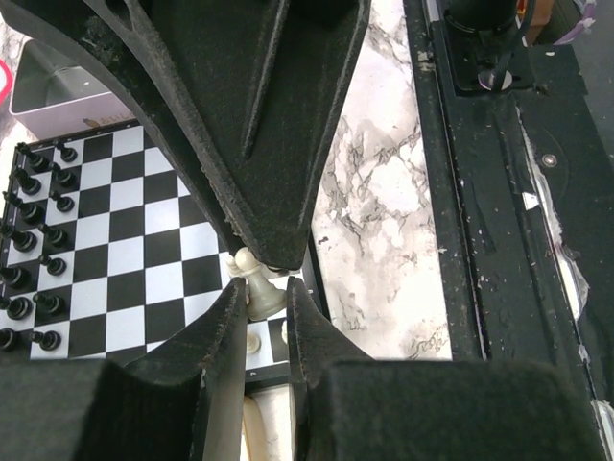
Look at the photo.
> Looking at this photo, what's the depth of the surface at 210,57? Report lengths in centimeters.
~10.9 cm.
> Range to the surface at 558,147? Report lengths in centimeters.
~36.6 cm.
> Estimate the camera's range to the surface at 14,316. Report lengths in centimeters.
~32.3 cm.
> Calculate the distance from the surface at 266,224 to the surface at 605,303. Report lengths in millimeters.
~299 mm.
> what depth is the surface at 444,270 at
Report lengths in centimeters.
~33.2 cm.
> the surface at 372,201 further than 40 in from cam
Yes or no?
No.
